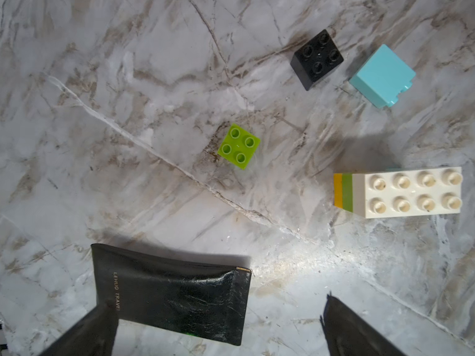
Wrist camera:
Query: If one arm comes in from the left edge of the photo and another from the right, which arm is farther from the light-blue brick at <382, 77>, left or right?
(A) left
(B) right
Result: A
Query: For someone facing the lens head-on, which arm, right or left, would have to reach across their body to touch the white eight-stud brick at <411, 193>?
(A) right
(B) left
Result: A
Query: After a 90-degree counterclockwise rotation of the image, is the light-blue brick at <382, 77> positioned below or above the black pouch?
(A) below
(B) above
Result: B
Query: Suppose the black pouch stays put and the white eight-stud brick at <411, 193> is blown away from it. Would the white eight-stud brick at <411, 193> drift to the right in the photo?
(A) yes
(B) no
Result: A
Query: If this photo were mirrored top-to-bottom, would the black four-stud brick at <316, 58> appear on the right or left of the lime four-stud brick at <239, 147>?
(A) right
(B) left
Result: A
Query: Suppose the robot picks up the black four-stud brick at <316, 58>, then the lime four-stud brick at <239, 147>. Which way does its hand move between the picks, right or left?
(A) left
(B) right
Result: A
